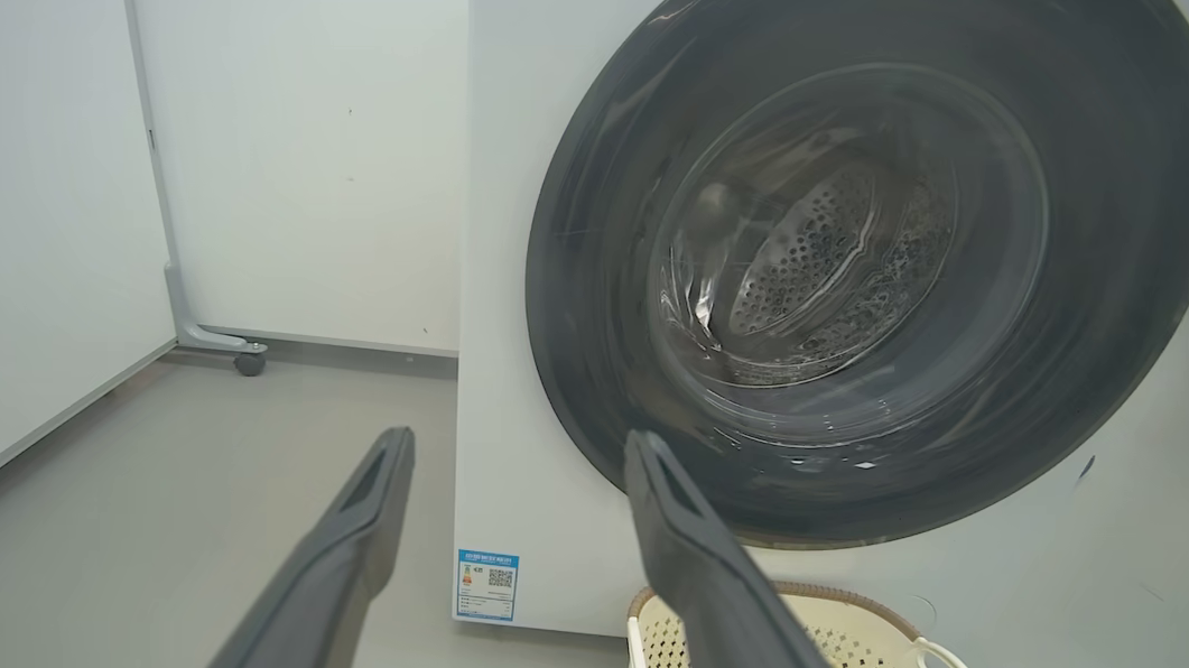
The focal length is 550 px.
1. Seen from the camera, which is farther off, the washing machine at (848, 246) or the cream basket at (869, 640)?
the cream basket
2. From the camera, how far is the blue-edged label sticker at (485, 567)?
about 57.9 centimetres
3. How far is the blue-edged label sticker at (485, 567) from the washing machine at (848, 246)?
about 45.6 centimetres
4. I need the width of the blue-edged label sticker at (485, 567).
about 6.3 centimetres
